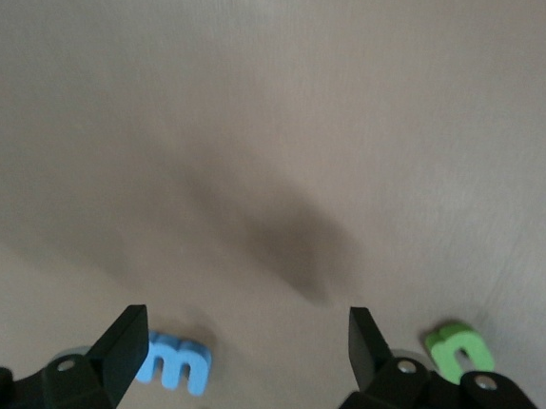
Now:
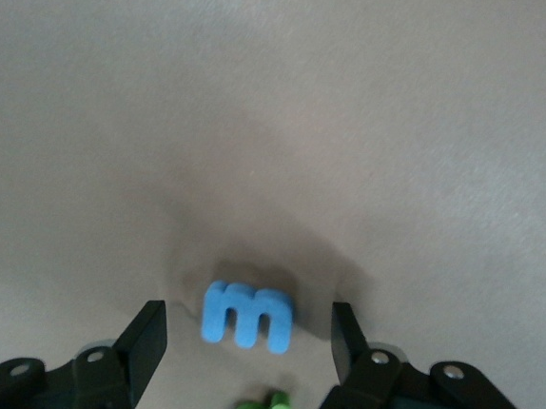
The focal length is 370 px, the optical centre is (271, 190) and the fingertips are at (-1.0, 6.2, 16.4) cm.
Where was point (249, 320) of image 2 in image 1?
[173, 368]
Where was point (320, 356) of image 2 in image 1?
[234, 397]
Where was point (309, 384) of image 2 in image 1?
out of view
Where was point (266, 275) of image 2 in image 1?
[190, 331]
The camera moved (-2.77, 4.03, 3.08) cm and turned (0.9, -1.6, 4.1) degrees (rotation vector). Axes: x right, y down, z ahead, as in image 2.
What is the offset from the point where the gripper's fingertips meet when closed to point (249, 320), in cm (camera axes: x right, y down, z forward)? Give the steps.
Same point in image 1: (173, 368)
Lens distortion: small
Corrected for the turn = (173, 368) rotated by (-0.9, 1.6, -4.1) degrees = (196, 380)
Shift in y = 380 − 320 = 60 px
Pixels from centre = 380 − 190 = 190 px
Depth = (focal length × move down − pixels from centre × move ahead) / shift = (370 × 4.03 − 190 × 3.08) / 60 = (1491.1 − 585.2) / 60 = 905.9 / 60 = 15.1 cm
Right of the camera = (x − centre x) × depth / focal length = (249 − 271) × 15.1 / 370 = -0.9 cm
Down from the camera = (y − centre y) × depth / focal length = (320 − 190) × 15.1 / 370 = 5.3 cm
Offset = (right, down, depth) − fingertips = (-0.9, 5.3, 15.1) − (-1.0, 6.2, 16.4) = (0.1, -0.9, -1.3) cm
Is that point where the fingertips would close? yes
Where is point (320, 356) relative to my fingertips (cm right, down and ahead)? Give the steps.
Same point in image 1: (234, 397)
Lens distortion: small
Corrected for the turn = (234, 397) rotated by (-0.9, 1.6, -4.1) degrees = (259, 406)
Shift in x = 259 − 320 = -61 px
Pixels from centre = 259 − 271 = -12 px
Depth = (focal length × move right − pixels from centre × move ahead) / shift = (370 × (-2.77) − (-12) × 3.08) / (-61) = (-1024.9 − (-36.96)) / (-61) = -987.94 / (-61) = 16.2 cm
Right of the camera = (x − centre x) × depth / focal length = (320 − 271) × 16.2 / 370 = 2.1 cm
Down from the camera = (y − centre y) × depth / focal length = (356 − 190) × 16.2 / 370 = 7.3 cm
Offset = (right, down, depth) − fingertips = (2.1, 7.3, 16.2) − (-1.0, 6.2, 16.4) = (3.1, 1.1, -0.2) cm
Is that point where the fingertips would close? maybe
